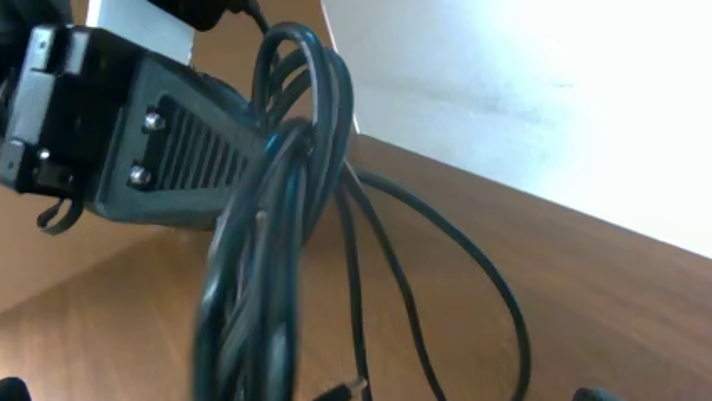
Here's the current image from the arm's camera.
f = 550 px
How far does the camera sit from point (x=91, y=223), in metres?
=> 0.909 metres from the camera.
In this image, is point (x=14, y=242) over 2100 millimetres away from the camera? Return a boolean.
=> false
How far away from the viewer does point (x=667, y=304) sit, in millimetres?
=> It's about 562 millimetres away.
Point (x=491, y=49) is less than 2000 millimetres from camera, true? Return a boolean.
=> true
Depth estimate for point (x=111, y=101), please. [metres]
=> Point (x=111, y=101) sits about 0.194 metres away.
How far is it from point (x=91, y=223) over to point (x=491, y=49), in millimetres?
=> That's roughly 700 millimetres.
